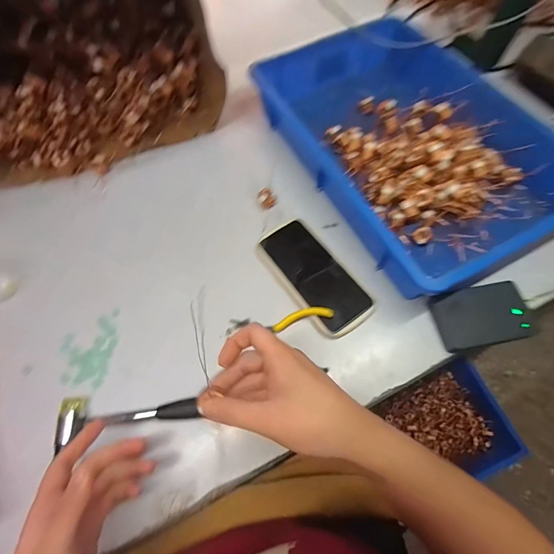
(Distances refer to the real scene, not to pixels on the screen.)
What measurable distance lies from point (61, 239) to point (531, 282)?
2.053ft

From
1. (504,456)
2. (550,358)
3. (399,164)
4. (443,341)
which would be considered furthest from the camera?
(550,358)

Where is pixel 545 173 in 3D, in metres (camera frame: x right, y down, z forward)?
(0.356, -0.138, 0.409)

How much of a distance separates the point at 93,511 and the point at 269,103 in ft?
1.827

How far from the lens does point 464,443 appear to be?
869mm

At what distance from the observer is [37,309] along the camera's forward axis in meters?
0.392

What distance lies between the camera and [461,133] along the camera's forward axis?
43.9 centimetres

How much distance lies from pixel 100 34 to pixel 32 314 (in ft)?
1.334

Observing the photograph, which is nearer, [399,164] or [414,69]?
[399,164]

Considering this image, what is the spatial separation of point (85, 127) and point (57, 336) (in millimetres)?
328

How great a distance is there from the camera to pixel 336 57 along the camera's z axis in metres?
0.513

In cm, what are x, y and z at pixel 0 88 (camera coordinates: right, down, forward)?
(-37.1, -25.4, 41.3)

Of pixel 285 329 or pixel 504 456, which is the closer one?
pixel 285 329

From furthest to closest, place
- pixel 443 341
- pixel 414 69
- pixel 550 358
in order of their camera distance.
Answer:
pixel 550 358
pixel 414 69
pixel 443 341

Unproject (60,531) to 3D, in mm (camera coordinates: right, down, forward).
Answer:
(-147, 173, 209)

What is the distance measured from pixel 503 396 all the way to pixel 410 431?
39.1cm

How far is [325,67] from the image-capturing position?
52.2 cm

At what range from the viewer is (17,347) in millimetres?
371

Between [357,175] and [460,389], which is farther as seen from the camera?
[460,389]

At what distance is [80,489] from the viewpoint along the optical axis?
225 mm

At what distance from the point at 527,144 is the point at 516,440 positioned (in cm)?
78.0

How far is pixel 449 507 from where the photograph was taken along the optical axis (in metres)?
0.227

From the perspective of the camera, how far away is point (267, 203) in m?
0.450
